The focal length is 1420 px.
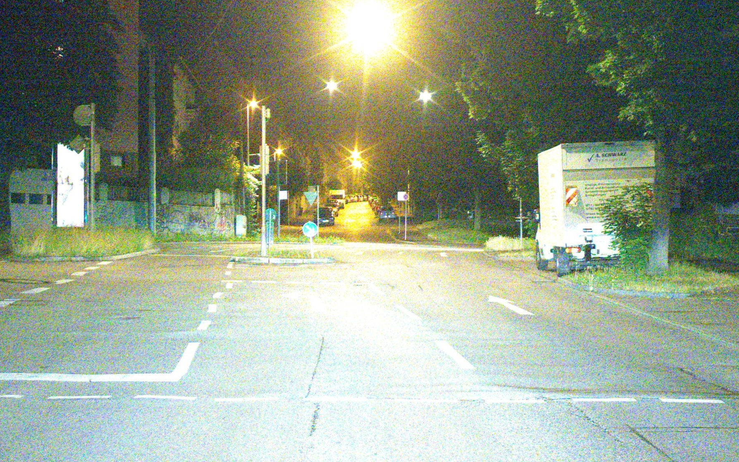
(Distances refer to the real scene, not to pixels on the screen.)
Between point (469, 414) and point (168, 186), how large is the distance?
59094mm

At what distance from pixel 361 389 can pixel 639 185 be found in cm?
2028

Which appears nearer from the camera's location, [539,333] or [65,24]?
[539,333]

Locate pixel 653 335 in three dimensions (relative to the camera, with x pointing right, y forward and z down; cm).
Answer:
(361, 1807, 132)

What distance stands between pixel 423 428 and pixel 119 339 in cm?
722

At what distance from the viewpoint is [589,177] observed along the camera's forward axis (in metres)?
31.5

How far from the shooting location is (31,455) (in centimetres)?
882

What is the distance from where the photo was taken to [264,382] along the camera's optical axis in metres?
12.7

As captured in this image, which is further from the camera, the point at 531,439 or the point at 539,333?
the point at 539,333

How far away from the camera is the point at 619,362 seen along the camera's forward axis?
49.0 feet

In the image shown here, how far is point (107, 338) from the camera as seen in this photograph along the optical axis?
54.8 ft

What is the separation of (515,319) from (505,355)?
16.7ft

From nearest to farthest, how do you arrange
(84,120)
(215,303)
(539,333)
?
1. (539,333)
2. (215,303)
3. (84,120)

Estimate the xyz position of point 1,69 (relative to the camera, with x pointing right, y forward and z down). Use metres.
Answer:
(-12.49, 48.38, -5.46)

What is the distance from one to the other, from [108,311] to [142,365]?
677 centimetres

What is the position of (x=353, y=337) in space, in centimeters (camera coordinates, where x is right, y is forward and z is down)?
(-19, 1710, 127)

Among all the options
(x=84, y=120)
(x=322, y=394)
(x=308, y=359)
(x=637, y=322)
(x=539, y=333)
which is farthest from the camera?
(x=84, y=120)

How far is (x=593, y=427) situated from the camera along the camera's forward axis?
10.3m

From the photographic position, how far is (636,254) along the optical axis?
29.2 metres

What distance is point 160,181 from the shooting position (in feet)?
228

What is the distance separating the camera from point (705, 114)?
88.0ft

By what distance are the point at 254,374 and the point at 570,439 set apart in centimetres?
447

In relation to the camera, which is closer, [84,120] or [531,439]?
[531,439]
